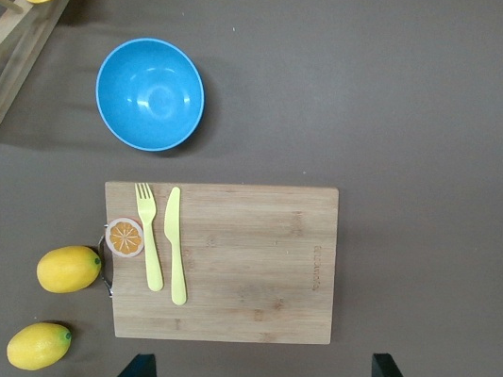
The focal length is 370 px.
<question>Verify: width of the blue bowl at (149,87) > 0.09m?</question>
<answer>yes</answer>
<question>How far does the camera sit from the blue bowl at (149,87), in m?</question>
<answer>0.493m</answer>
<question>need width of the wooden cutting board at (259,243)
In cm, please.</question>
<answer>32.6cm</answer>
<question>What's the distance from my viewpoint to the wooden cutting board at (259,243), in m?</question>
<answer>0.534m</answer>
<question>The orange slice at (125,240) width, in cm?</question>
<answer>5.5cm</answer>
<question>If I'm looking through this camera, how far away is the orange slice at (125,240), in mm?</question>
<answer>530mm</answer>
